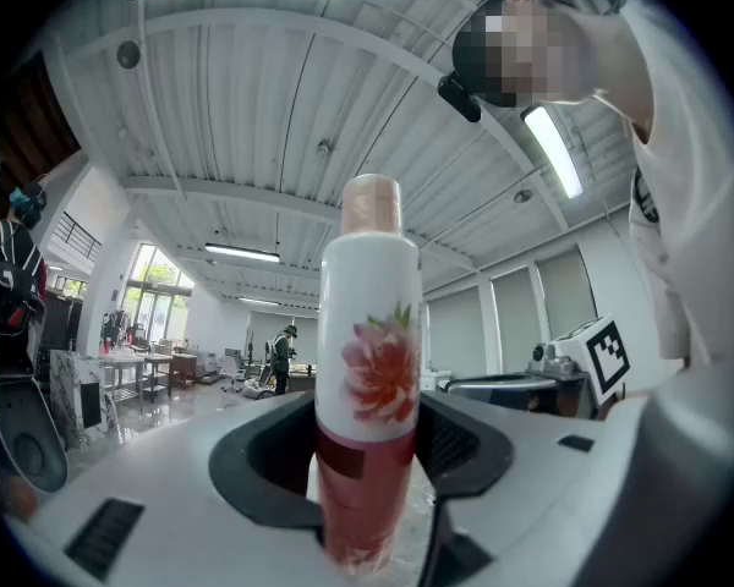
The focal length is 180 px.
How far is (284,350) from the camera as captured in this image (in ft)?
10.561

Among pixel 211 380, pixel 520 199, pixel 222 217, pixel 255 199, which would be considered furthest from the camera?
pixel 211 380

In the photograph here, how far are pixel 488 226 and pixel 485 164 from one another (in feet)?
3.995

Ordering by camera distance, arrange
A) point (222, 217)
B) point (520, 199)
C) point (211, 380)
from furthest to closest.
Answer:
1. point (211, 380)
2. point (222, 217)
3. point (520, 199)

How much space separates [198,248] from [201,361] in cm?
413.6

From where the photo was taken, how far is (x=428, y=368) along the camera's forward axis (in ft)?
14.642

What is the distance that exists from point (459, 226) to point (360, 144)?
74.70 inches

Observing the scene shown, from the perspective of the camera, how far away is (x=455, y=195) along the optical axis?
2044 millimetres

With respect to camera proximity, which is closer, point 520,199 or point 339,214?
point 520,199

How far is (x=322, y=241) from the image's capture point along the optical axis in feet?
10.154

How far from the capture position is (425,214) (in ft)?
8.010

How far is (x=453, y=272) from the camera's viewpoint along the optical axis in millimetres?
3990

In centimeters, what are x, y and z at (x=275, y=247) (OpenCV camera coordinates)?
(-169.7, -87.0, 319.7)

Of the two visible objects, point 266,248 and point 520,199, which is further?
point 266,248

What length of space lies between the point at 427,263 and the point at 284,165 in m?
3.112

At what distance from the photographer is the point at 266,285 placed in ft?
17.024

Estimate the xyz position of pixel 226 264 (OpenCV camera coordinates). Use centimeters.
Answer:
(-291.5, -62.7, 328.5)

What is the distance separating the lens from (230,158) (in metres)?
1.458

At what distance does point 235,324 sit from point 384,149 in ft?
21.800

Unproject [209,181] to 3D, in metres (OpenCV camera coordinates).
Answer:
(-1.870, -1.370, 1.618)

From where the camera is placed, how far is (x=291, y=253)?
345.0cm

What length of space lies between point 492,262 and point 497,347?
5.429 feet
